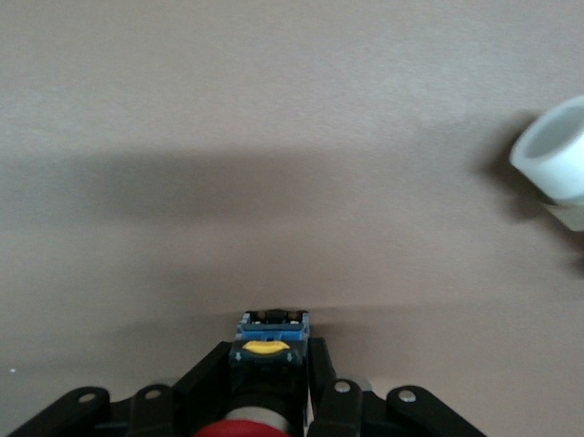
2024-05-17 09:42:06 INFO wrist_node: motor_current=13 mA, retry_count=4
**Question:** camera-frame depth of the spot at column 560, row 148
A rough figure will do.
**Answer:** 14 centimeters.

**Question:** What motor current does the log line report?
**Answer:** 13 mA

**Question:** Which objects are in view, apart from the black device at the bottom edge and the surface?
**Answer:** A white rounded hollow object, a blue object with a yellow part, and a red rounded item

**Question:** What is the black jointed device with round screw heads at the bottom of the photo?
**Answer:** A gripper

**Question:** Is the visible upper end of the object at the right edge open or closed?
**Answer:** Open

